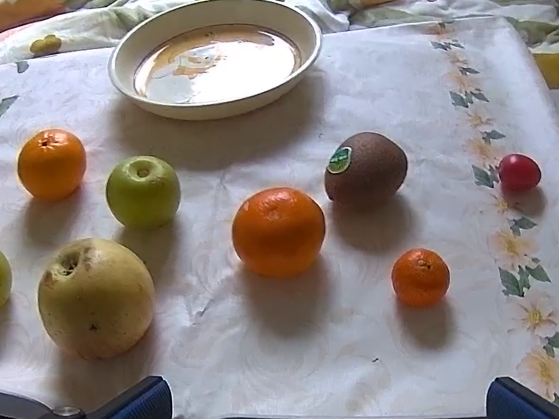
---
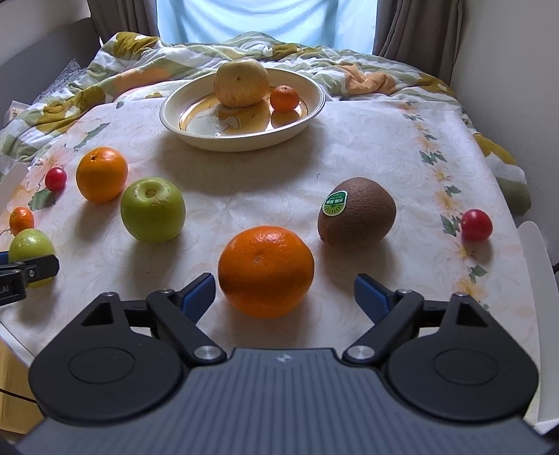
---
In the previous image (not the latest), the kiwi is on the right.
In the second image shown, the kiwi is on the right.
